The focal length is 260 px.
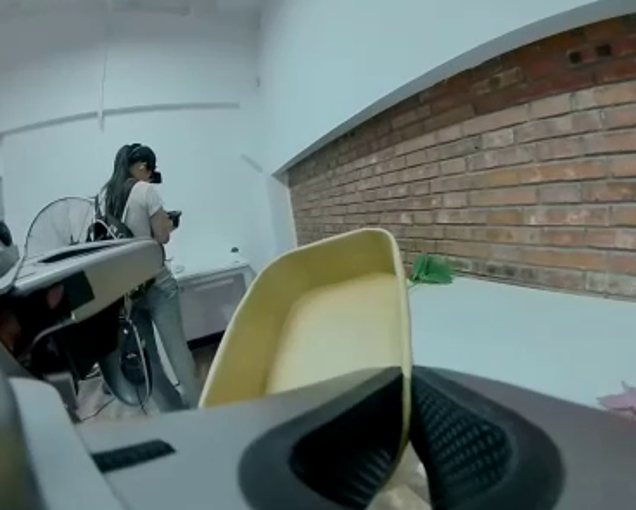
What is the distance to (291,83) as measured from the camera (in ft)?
5.170

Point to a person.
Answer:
[140,216]

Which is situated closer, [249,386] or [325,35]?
[249,386]

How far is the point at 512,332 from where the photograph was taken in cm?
42.4

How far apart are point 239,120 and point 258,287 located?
8.377ft

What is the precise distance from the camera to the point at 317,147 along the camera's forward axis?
1563 mm

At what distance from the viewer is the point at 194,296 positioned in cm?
220.1

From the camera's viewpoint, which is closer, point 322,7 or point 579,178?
point 579,178

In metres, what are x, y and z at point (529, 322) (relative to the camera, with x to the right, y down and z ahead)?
(0.444, 0.159, 0.433)

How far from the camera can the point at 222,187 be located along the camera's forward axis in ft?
7.717

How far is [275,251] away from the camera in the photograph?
2538 mm

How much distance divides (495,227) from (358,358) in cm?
71.8

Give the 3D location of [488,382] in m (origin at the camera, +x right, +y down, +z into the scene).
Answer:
(0.059, 0.050, 0.078)

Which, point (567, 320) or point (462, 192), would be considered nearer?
point (567, 320)

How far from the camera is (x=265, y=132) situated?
231.6cm

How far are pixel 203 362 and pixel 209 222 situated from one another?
114.3 centimetres

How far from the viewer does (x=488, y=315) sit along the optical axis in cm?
52.1

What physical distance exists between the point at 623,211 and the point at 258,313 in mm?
716
